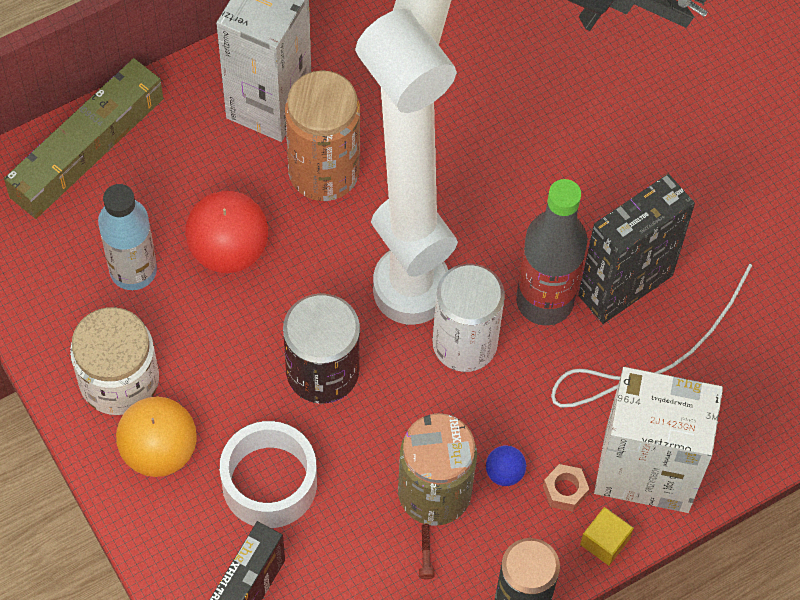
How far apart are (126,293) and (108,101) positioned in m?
0.21

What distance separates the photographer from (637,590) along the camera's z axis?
2767 mm

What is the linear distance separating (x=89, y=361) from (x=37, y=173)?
0.818 feet

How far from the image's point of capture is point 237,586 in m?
2.03

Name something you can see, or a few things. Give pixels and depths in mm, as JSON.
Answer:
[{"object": "jar", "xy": [114, 360], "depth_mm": 2111}, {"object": "box", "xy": [635, 248], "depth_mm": 2113}]

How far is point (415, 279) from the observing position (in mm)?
2178

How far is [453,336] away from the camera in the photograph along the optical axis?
2144mm

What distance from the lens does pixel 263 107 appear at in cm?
227.7

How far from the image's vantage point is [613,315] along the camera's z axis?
2.24 meters

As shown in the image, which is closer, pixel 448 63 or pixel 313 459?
pixel 448 63

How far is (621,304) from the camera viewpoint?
2.23 metres

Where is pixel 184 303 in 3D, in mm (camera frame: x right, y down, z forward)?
(-221, 4, 2244)

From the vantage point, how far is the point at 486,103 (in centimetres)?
235.2

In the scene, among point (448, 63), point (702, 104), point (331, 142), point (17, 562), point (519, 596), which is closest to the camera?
point (448, 63)

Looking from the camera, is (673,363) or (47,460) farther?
(47,460)

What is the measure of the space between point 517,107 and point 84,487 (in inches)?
24.29

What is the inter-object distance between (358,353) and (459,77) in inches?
14.81

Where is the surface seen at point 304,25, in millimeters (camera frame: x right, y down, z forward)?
(-97, -278, 2219)
